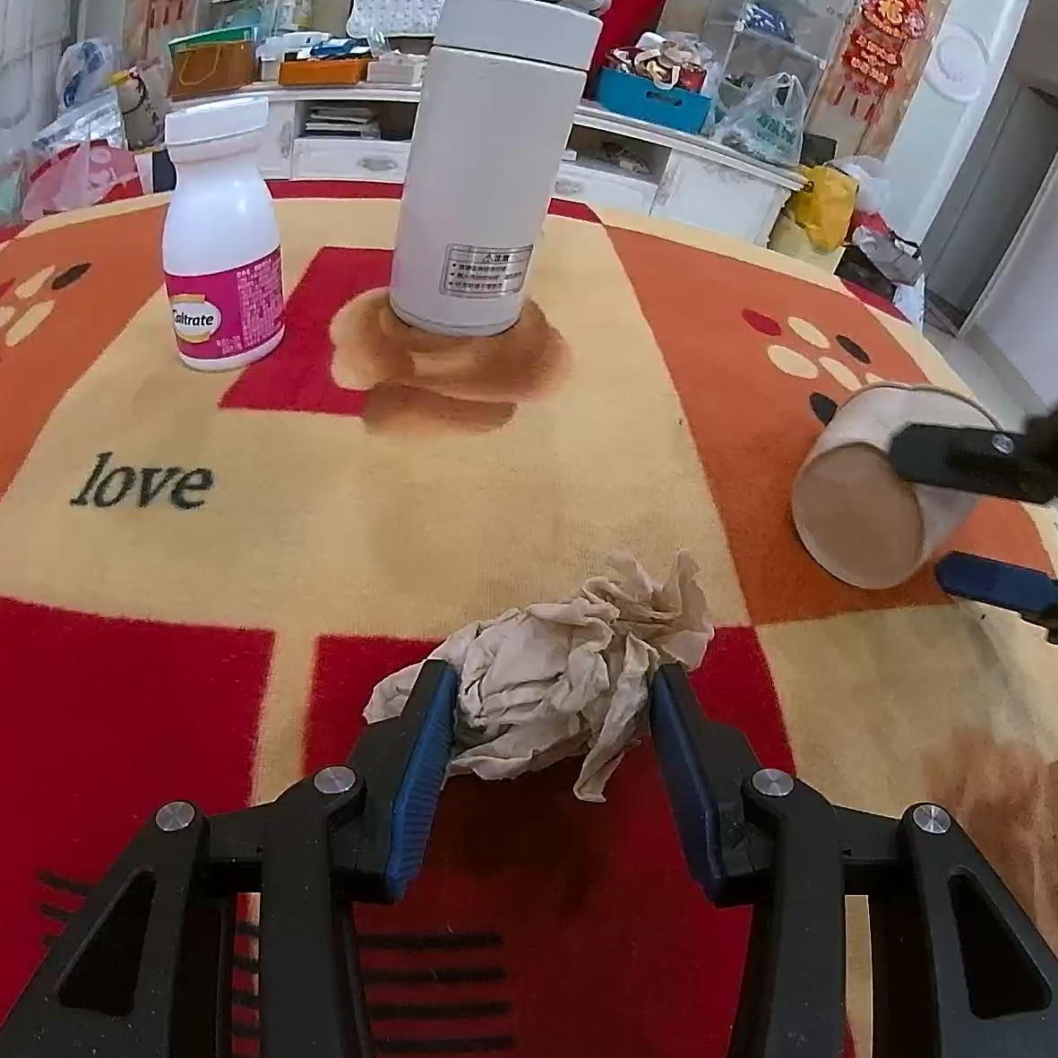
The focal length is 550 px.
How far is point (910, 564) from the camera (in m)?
0.15
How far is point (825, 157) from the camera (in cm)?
140.0
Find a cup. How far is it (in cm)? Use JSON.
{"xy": [855, 518], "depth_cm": 16.3}
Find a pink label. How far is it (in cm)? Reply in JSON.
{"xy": [228, 308], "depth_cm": 16.7}
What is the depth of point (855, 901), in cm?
11.3
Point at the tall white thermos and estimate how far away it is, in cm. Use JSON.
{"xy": [489, 168], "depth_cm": 17.4}
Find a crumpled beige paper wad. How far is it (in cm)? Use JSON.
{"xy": [560, 679], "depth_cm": 11.2}
